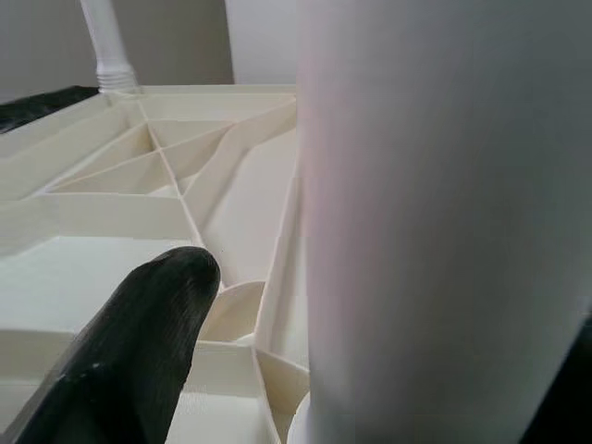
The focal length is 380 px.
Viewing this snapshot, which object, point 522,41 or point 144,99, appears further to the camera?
point 144,99

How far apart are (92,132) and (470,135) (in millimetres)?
378

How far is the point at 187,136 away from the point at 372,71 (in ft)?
1.14

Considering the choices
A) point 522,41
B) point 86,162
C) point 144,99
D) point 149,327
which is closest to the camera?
point 522,41

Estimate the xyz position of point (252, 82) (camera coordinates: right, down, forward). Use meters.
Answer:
(-0.060, -0.187, 0.513)

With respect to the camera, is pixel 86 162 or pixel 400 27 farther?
pixel 86 162

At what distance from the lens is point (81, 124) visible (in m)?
0.36

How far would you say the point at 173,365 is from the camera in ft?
0.23

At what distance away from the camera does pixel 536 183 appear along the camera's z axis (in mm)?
49

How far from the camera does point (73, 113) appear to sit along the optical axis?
0.38 m

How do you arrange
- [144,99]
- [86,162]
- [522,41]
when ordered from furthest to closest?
[144,99] → [86,162] → [522,41]

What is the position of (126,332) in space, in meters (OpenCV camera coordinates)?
(-0.028, 0.019, 0.061)

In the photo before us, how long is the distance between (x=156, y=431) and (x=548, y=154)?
75 millimetres

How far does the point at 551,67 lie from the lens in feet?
0.14

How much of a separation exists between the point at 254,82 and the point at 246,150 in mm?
197

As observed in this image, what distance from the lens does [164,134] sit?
0.37m

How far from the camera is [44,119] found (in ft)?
1.16

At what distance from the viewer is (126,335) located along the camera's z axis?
2.39 inches

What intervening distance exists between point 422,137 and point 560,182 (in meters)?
0.02

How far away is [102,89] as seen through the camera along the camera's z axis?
45.7cm

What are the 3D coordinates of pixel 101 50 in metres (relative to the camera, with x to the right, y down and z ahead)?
(-0.246, -0.212, 0.468)

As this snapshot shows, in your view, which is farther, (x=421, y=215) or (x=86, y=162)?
(x=86, y=162)

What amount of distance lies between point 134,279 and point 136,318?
0.042ft
